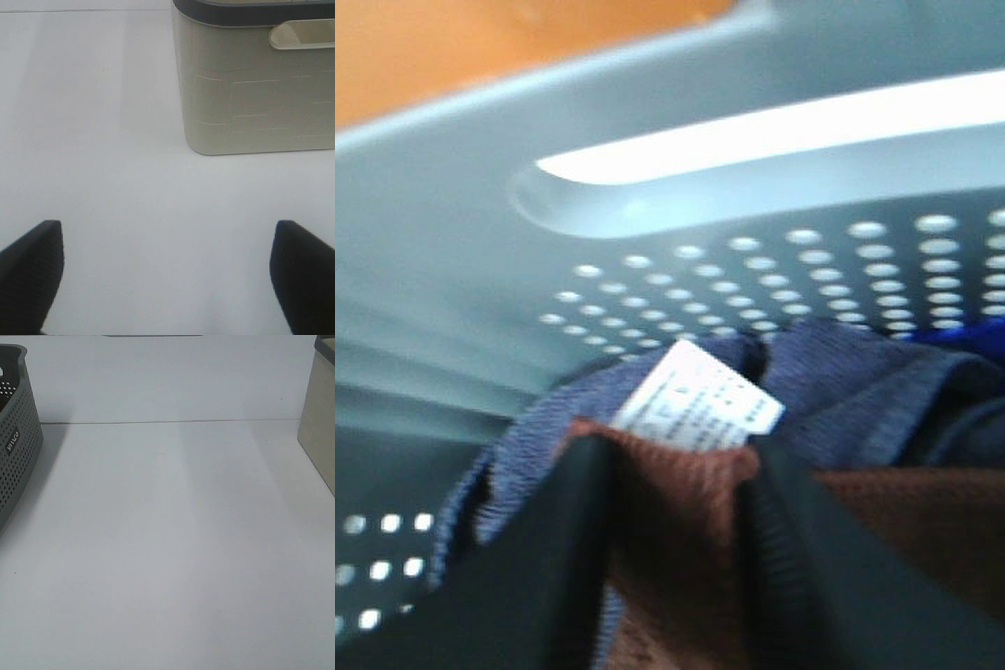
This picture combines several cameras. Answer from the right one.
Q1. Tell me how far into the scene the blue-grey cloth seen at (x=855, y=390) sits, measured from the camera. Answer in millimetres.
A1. 145

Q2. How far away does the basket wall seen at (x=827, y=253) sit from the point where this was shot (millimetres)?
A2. 121

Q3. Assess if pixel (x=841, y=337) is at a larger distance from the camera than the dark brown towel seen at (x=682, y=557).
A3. yes

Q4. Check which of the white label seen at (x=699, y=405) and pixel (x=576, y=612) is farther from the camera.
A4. white label seen at (x=699, y=405)

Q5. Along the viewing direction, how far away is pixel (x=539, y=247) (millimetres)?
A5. 117

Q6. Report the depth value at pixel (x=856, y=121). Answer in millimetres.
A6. 87

